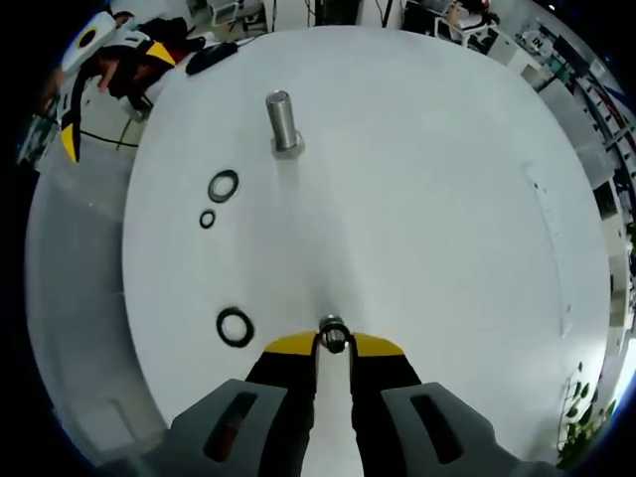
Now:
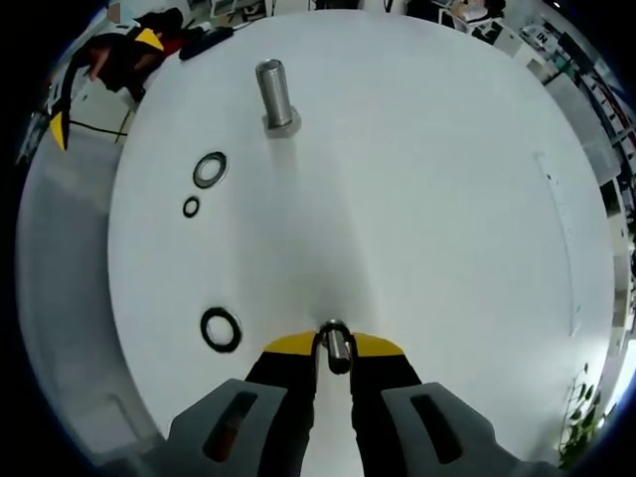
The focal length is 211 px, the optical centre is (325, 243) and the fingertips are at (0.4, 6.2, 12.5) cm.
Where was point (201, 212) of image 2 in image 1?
[216, 224]
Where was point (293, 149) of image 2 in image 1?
[298, 169]
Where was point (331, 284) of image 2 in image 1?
[331, 289]
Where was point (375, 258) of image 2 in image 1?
[369, 266]
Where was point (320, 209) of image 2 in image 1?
[322, 223]
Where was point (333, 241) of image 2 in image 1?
[333, 251]
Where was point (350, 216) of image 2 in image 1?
[348, 228]
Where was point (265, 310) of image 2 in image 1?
[274, 310]
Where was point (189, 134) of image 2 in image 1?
[201, 151]
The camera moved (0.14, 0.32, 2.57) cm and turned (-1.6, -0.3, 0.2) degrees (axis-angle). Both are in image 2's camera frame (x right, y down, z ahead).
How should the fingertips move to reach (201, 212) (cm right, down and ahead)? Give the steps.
Same point in image 1: (216, 224)
Lens distortion: too large to triangulate
Estimated depth ≈ 14.5 cm
Right of the camera ≈ -9.7 cm
Down from the camera ≈ -2.4 cm
From the fingertips = (right, down, depth) - fingertips = (-9.7, -2.4, 14.5) - (0.4, 6.2, 12.5) = (-10.1, -8.6, 2.0) cm
Would closing now pinch that exact spot? no
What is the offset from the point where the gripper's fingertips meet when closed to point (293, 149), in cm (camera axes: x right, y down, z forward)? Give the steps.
Same point in image 1: (298, 169)
Lens distortion: too large to triangulate
Estimated depth ≈ 15.5 cm
Right of the camera ≈ -2.5 cm
Down from the camera ≈ -7.4 cm
From the fingertips = (right, down, depth) - fingertips = (-2.5, -7.4, 15.5) - (0.4, 6.2, 12.5) = (-2.9, -13.6, 3.0) cm
Would closing now pinch that exact spot? no
